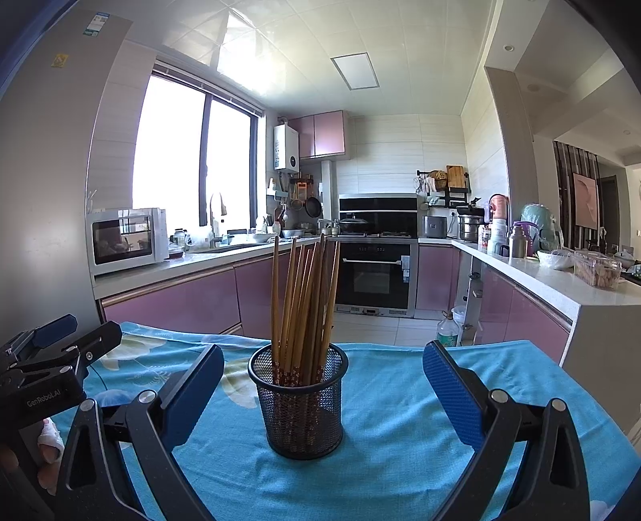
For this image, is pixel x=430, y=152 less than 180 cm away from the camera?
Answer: No.
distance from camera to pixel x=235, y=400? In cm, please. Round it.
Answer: 28
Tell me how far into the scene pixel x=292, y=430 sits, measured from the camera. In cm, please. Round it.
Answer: 19
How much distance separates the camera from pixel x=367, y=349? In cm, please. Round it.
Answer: 39
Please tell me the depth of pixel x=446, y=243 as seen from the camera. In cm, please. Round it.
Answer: 200
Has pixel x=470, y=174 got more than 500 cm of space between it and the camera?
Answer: No.
